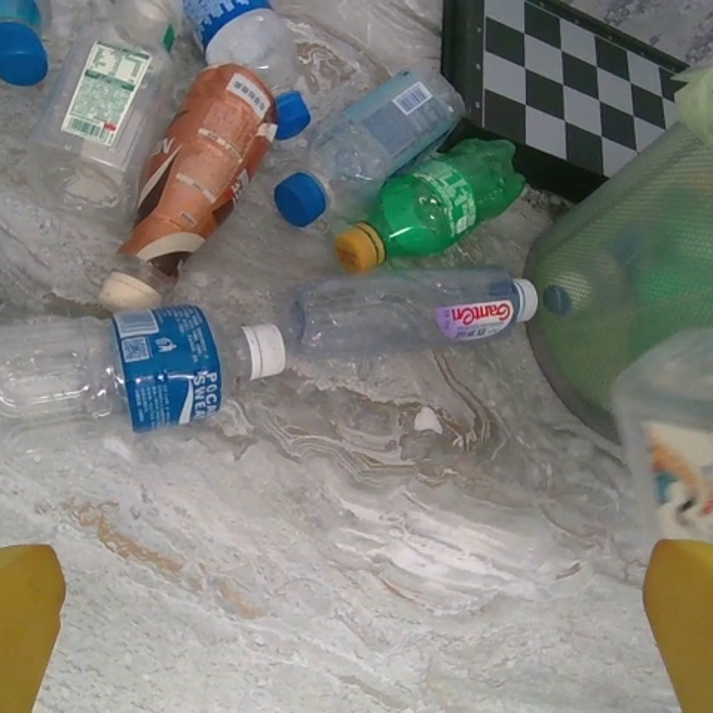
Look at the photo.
The purple label within 13 centimeters of the fingers' ends? (yes/no)
no

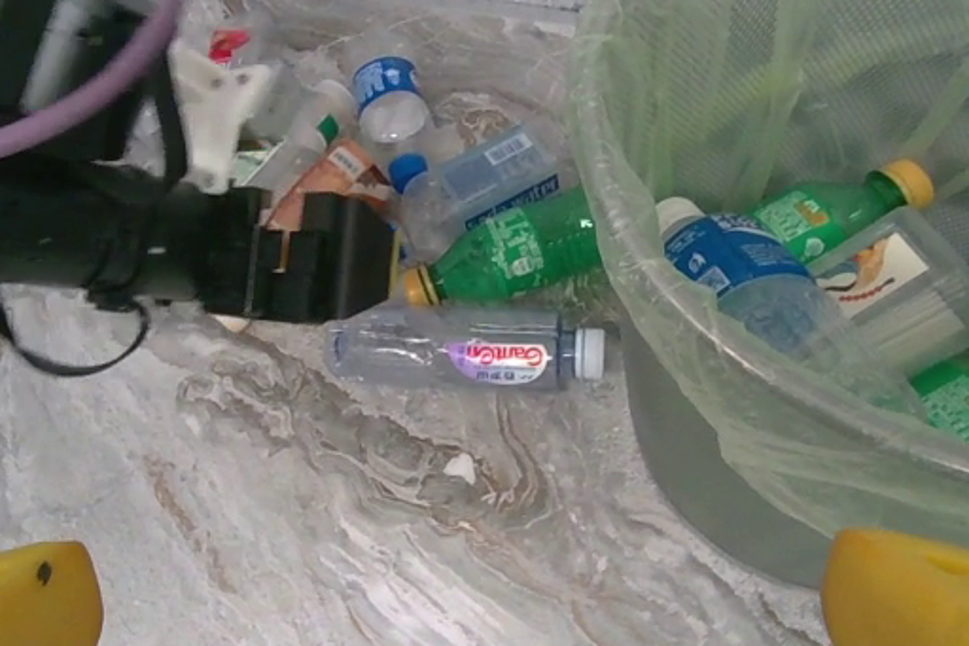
The orange cap at (419,287) within 70 centimeters of the fingers' ends? (yes/no)
yes

